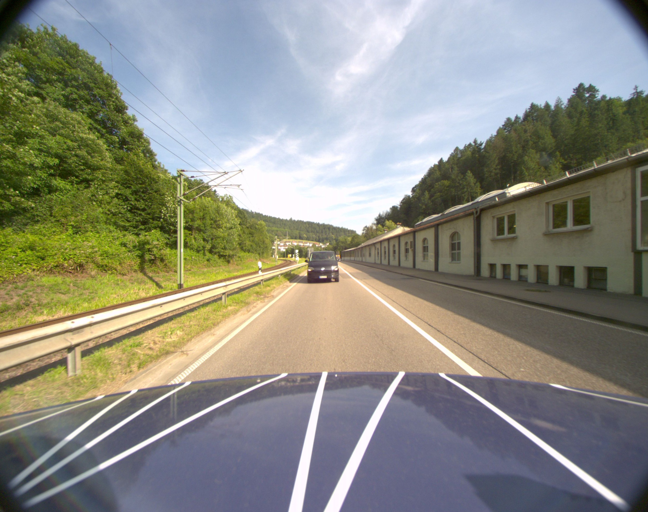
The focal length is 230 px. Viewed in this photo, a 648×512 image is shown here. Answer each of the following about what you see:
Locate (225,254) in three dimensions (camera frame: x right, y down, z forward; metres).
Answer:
(-15.80, -0.61, 36.16)

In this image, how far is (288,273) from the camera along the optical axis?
18.8 meters

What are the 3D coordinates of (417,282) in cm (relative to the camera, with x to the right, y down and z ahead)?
(524, 139, 1298)

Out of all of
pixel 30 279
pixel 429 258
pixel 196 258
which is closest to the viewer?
pixel 30 279

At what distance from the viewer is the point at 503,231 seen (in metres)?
13.7

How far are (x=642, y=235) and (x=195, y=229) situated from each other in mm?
35656

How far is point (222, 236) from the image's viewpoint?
110 ft

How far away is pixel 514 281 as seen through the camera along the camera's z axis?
435 inches

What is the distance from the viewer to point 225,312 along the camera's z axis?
6265 mm

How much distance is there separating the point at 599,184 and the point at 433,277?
8.63 meters

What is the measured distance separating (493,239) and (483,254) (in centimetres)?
108

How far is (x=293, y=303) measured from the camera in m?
8.29

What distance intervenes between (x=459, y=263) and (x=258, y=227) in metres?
71.4

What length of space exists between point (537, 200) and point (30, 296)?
22.3 m

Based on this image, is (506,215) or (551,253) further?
(506,215)

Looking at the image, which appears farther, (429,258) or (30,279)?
(429,258)

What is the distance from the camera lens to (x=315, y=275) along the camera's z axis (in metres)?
13.1

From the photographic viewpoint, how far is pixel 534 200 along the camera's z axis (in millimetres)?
9987

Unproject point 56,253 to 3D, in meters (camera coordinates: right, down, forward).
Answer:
(-15.44, -0.31, 13.09)

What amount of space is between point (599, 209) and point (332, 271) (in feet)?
36.0

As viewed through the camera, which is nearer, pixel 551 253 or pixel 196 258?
pixel 551 253

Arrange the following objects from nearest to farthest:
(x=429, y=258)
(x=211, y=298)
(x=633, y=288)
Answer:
1. (x=211, y=298)
2. (x=633, y=288)
3. (x=429, y=258)

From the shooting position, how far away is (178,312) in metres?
4.53
